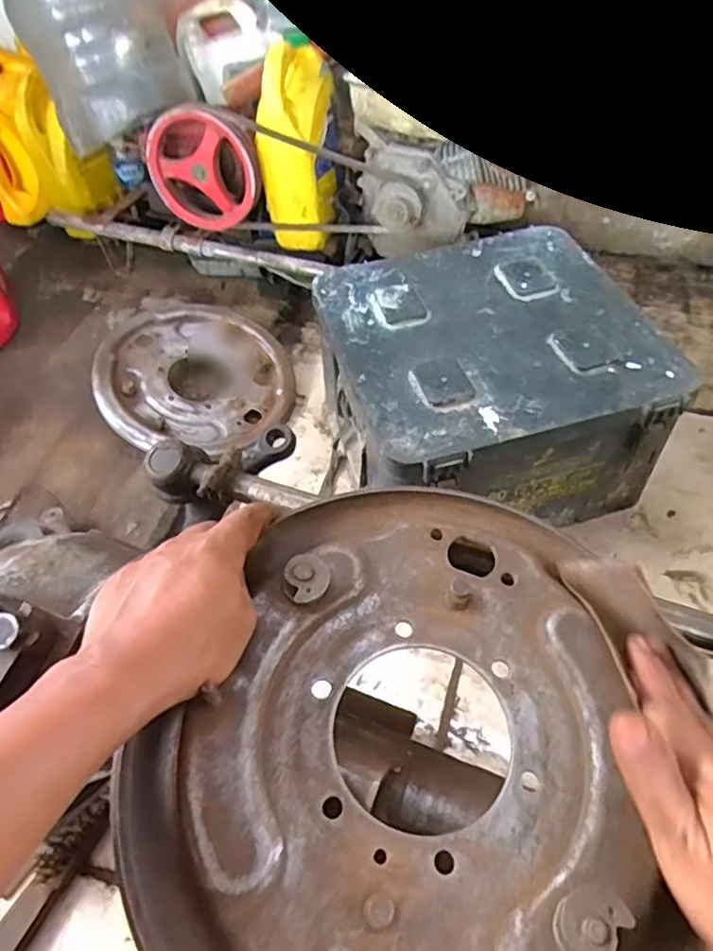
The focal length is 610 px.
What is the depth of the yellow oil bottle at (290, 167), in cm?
96.0
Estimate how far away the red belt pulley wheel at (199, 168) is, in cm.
96.5
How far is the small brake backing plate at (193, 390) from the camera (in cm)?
94.1
